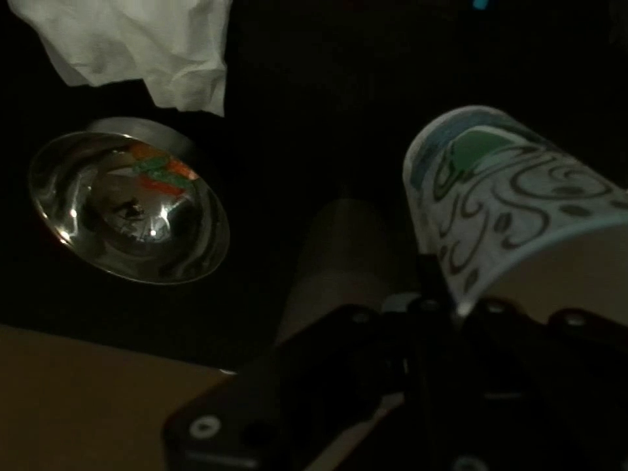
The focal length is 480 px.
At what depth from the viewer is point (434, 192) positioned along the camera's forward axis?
0.556 ft

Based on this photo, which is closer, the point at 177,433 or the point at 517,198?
the point at 177,433

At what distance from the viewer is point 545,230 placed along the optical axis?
4.67 inches

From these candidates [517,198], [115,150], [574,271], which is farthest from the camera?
[115,150]

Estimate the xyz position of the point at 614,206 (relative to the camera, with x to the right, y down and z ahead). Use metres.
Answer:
(0.077, -0.008, 0.119)

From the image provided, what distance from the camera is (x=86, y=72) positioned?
30.4 centimetres

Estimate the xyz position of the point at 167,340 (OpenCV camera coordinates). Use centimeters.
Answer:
(-15.0, 10.8, 50.6)

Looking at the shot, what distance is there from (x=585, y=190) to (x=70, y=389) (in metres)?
0.506

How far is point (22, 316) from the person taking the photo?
0.506m

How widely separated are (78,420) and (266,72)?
0.378 metres

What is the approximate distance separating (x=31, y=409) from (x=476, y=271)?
0.484 m

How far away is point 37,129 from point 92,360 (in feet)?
0.872

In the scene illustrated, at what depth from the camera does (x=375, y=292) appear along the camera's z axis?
11.03 inches

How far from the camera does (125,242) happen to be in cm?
33.0

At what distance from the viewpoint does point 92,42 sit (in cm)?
28.9

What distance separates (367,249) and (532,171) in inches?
6.85

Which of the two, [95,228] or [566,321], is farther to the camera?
[95,228]

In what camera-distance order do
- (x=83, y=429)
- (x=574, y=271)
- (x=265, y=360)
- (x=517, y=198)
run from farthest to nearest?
1. (x=83, y=429)
2. (x=574, y=271)
3. (x=517, y=198)
4. (x=265, y=360)

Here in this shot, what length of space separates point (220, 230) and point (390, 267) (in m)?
0.113

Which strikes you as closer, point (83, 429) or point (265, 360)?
point (265, 360)

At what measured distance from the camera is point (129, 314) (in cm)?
48.4

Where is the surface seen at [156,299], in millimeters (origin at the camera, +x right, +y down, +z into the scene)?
(-148, 61, 463)

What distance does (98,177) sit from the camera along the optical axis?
312mm
